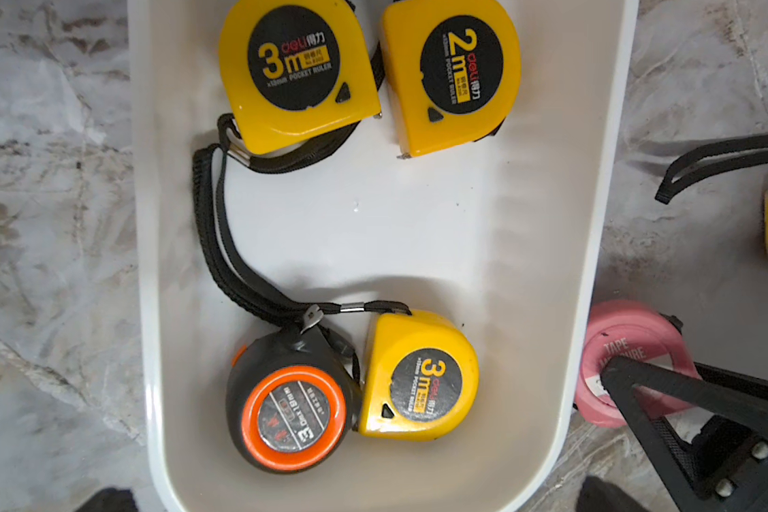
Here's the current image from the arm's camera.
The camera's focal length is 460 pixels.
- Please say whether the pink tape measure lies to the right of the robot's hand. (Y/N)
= Y.
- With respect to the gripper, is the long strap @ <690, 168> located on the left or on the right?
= right
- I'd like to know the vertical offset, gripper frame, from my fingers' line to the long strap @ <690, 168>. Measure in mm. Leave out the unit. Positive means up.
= 11
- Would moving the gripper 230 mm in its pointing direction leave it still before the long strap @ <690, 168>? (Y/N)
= N.
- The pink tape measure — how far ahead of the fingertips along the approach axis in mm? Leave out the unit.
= 136
